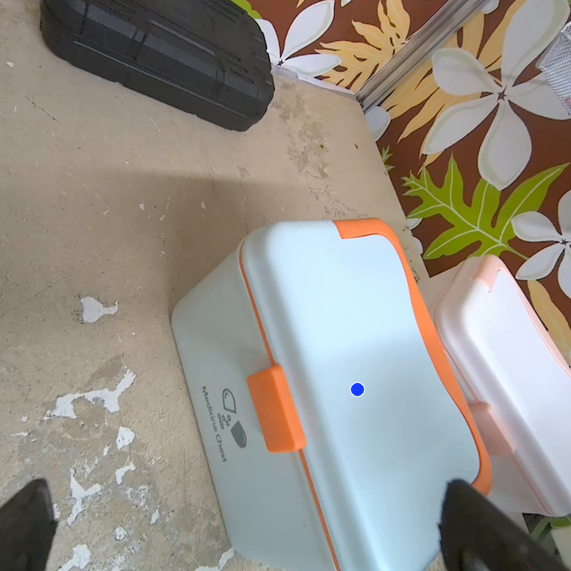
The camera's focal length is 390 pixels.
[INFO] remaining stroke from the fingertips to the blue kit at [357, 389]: 12 centimeters
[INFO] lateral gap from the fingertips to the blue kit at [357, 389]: right by 7 centimeters
